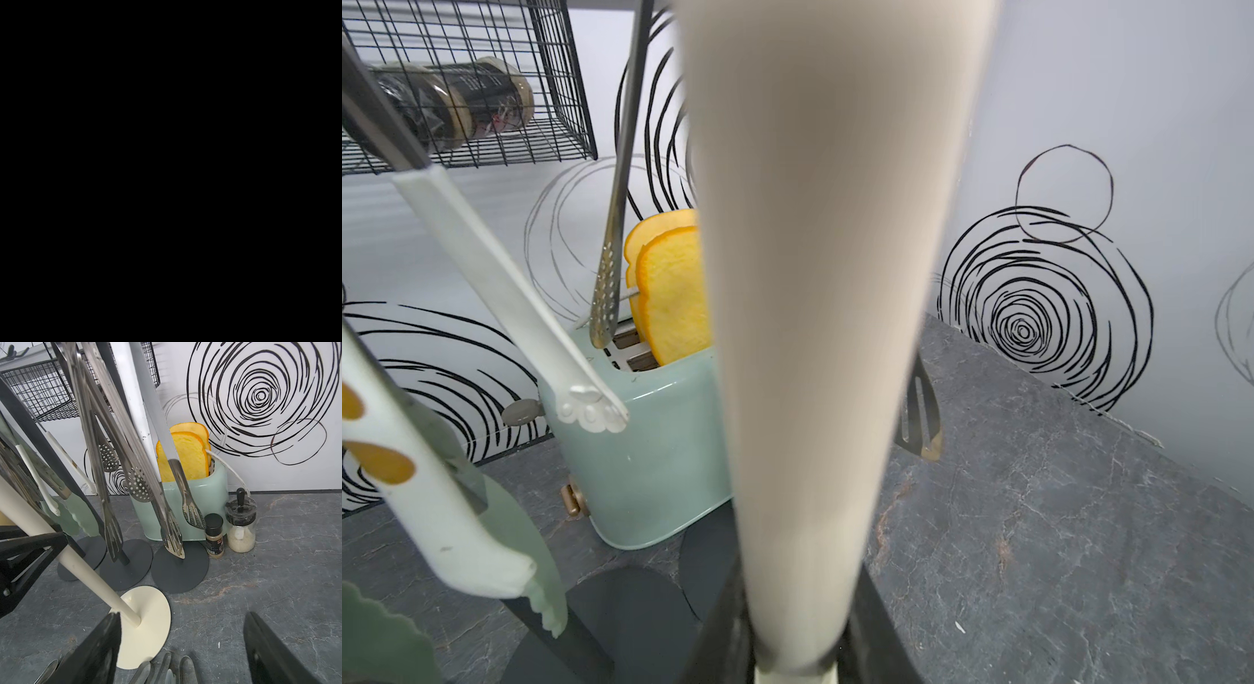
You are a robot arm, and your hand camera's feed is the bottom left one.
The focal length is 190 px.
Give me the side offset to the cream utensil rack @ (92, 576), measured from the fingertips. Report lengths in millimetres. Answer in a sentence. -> Relative to the jaws, the side-to-side position of the cream utensil rack @ (92, 576) is 123 mm left.
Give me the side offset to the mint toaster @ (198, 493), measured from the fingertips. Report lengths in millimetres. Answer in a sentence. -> Relative to the jaws, the side-to-side position of the mint toaster @ (198, 493) is 30 mm right.
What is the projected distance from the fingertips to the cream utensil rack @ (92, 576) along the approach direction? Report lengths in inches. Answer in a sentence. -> The cream utensil rack @ (92, 576) lies ahead of the gripper tips, along the gripper axis, by 5.1 in.
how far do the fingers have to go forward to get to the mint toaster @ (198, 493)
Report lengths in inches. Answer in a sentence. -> The forward offset of the mint toaster @ (198, 493) from the gripper's fingertips along the approach axis is 11.9 in.
